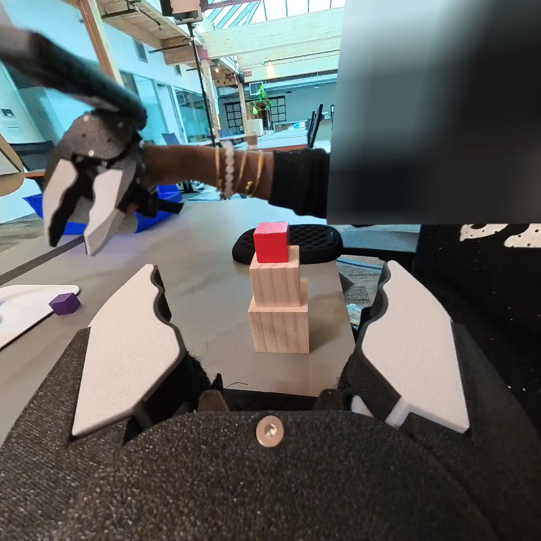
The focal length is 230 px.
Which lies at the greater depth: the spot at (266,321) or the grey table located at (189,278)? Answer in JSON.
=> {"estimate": "grey table located at (189,278)"}
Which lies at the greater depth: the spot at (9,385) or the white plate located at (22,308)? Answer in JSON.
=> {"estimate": "white plate located at (22,308)"}
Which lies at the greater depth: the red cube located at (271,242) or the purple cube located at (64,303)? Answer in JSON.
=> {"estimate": "purple cube"}
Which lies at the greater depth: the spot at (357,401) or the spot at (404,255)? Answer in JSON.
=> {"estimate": "spot at (404,255)"}
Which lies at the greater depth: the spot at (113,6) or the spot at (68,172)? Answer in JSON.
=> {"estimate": "spot at (113,6)"}
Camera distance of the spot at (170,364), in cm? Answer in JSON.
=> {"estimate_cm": 6.8}
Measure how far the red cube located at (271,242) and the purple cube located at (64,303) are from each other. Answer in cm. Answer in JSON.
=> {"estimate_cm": 30.0}
